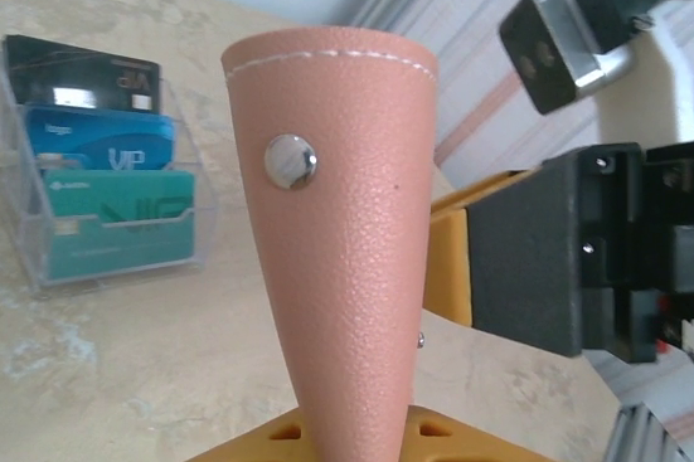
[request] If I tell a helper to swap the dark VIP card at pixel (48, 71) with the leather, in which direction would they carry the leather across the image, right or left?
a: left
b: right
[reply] a
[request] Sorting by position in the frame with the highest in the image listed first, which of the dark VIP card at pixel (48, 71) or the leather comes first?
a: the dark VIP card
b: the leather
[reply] a
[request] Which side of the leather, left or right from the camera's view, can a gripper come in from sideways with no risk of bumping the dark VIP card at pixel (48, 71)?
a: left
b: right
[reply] b
